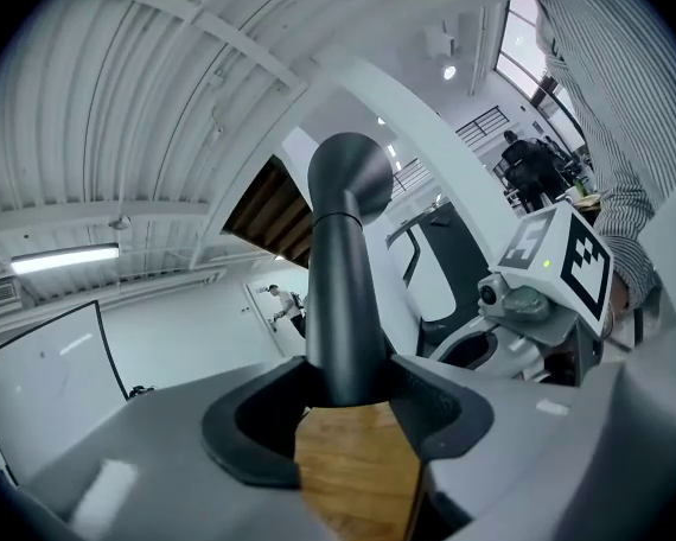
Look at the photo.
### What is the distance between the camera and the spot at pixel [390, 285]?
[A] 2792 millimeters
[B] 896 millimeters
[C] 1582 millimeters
[C]

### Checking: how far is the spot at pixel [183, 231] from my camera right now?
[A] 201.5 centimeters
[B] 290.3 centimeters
[A]

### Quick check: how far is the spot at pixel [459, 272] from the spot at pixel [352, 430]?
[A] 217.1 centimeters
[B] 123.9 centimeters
[B]

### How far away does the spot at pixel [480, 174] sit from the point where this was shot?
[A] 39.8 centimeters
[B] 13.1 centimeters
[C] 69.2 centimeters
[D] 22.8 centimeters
[C]

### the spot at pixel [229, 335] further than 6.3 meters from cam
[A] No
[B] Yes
[A]

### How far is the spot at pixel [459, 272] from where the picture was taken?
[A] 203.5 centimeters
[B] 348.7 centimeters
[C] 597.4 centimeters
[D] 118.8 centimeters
[D]

